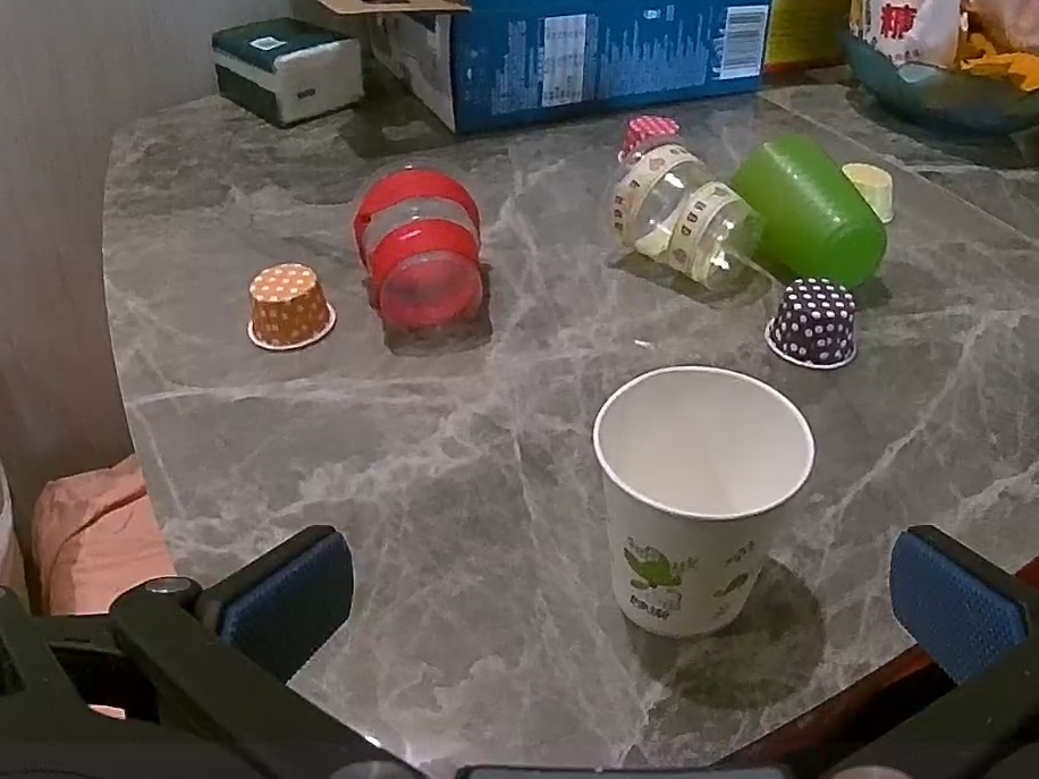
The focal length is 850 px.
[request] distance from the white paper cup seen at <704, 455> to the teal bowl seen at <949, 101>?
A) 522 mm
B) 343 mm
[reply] A) 522 mm
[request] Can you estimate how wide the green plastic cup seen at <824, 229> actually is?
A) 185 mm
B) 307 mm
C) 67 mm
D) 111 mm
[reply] C) 67 mm
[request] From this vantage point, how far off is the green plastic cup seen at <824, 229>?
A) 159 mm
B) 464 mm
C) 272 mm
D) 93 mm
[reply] B) 464 mm
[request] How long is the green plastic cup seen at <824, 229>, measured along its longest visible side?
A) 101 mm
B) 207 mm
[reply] A) 101 mm
